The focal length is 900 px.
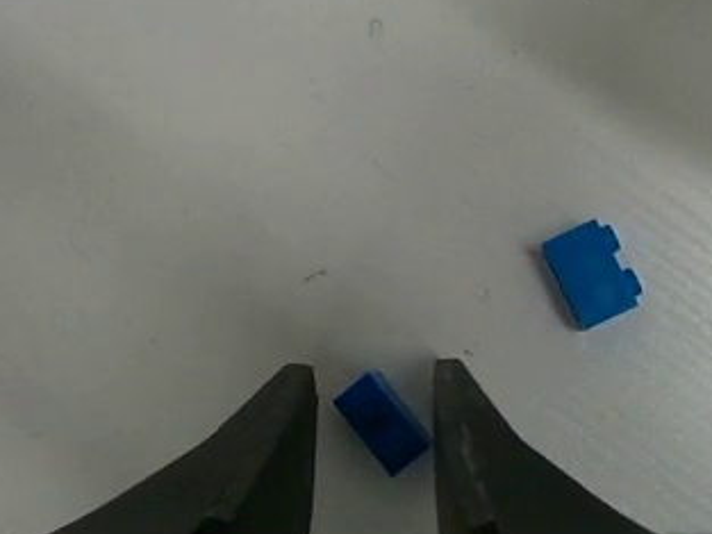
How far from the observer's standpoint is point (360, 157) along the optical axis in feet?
0.519

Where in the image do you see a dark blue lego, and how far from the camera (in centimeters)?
[383,419], 14.8 centimeters

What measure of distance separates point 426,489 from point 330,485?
1.6cm

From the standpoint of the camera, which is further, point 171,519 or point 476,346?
point 476,346

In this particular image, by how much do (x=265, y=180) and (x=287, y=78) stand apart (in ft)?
0.062

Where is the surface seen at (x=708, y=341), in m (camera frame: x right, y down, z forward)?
(0.058, 0.012, 0.144)

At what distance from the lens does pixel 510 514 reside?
82 mm

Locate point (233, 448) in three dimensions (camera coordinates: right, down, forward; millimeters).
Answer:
(-14, 21, 104)

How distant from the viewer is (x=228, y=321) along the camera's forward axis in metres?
0.160

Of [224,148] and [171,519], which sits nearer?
[171,519]

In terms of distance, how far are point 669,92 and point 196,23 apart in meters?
0.085

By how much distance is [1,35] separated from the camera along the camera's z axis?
0.569 ft

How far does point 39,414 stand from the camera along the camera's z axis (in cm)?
16.6

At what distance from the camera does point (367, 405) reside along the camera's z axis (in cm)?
14.8

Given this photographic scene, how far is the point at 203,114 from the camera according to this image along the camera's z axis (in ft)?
0.539

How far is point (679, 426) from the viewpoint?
144 millimetres

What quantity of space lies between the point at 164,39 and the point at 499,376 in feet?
0.282

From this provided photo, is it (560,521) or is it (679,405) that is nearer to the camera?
(560,521)
